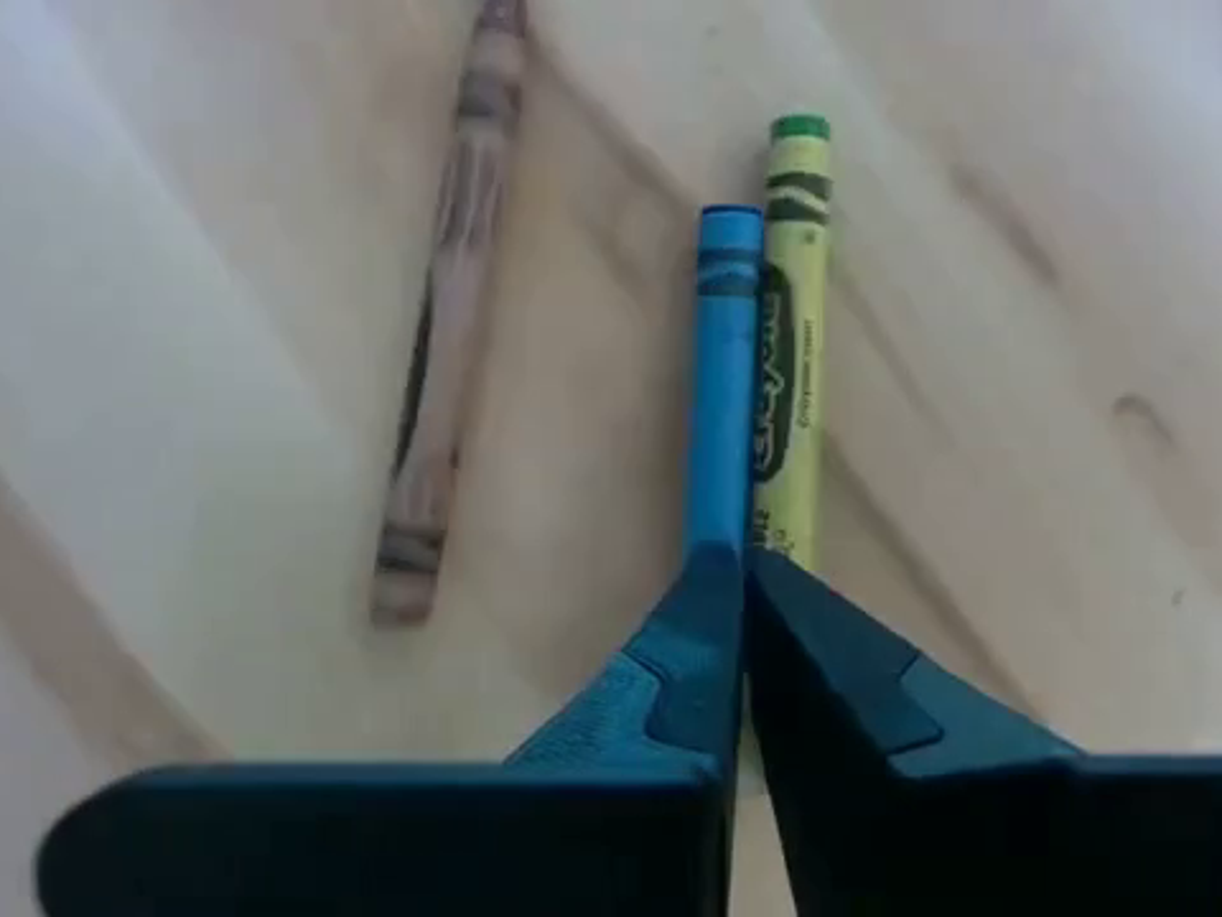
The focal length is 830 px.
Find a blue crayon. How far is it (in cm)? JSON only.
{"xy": [729, 225], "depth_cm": 10.0}
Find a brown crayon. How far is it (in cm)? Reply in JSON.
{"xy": [487, 105], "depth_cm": 10.4}
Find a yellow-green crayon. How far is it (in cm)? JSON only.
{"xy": [787, 444], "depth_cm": 10.3}
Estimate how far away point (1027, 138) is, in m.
0.108
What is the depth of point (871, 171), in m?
0.108
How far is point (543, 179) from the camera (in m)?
0.107
